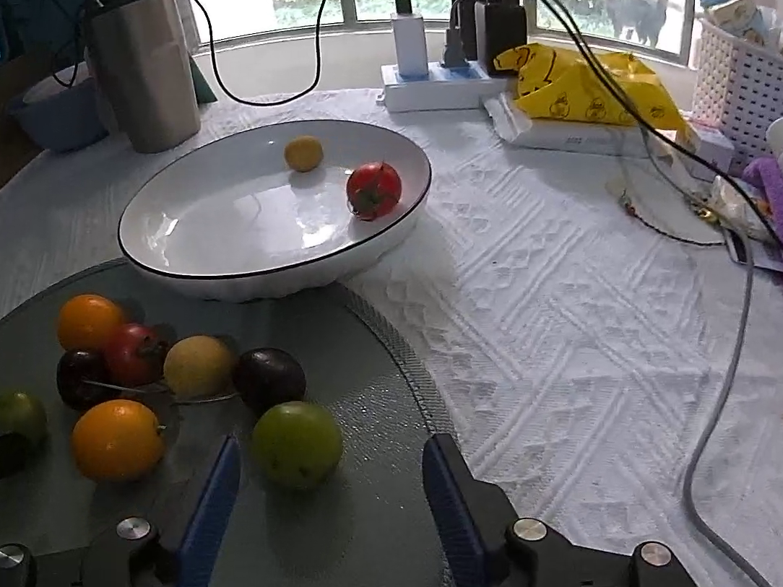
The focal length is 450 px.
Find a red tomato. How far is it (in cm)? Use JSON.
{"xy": [374, 185], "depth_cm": 21.8}
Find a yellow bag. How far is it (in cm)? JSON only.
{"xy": [559, 84], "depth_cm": 24.3}
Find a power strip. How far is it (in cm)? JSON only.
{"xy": [446, 87], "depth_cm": 33.1}
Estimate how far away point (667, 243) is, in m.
0.197
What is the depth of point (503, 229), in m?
0.224
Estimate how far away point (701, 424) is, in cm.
12.9
